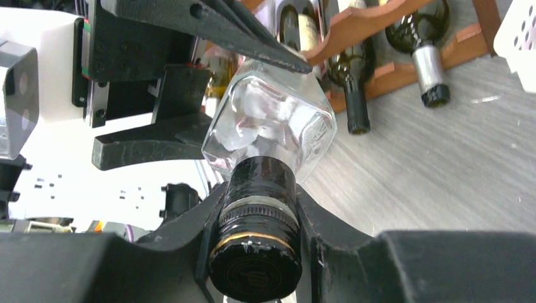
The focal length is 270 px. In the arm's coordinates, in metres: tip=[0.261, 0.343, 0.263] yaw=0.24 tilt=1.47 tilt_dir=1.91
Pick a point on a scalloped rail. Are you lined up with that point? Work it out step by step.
Scalloped rail: pixel (395, 75)
Where the gripper would land, going straight down: (417, 256)
Offset right in the picture ≈ 0.047 m, after correcting for the viewing angle (in raw pixels, the point is left of the landing spot)
Offset up in the picture ≈ 0.215 m
Picture right, in the arm's axes = (cos(yaw), sin(yaw)) = (cos(0.24), sin(0.24)) = (0.971, 0.238)
Picture up, in the arm's axes = (-sin(yaw), cos(yaw)) = (-0.238, 0.971)
Move = offset right × picture right + offset up × picture up = 0.047 × (0.971, 0.238) + 0.215 × (-0.238, 0.971) = (-0.006, 0.220) m
Target = tip + move = (0.261, 0.343) + (-0.006, 0.220) = (0.255, 0.563) m
Distance to move = √((-0.006)² + 0.220²) = 0.220 m
Lined up (within 0.02 m)? 0.220 ≥ 0.02, so no
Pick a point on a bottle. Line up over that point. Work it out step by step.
Bottle: pixel (418, 31)
Where the gripper would land, going straight down: (417, 256)
Offset right in the picture ≈ 0.092 m
Offset up in the picture ≈ 0.236 m
Picture right, in the arm's axes = (cos(yaw), sin(yaw)) = (cos(0.24), sin(0.24)) = (0.971, 0.238)
Picture up, in the arm's axes = (-sin(yaw), cos(yaw)) = (-0.238, 0.971)
Move = offset right × picture right + offset up × picture up = 0.092 × (0.971, 0.238) + 0.236 × (-0.238, 0.971) = (0.033, 0.251) m
Target = tip + move = (0.261, 0.343) + (0.033, 0.251) = (0.294, 0.594) m
Distance to move = √(0.033² + 0.251²) = 0.253 m
Lined up to begin with (within 0.02 m)? 0.253 ≥ 0.02, so no
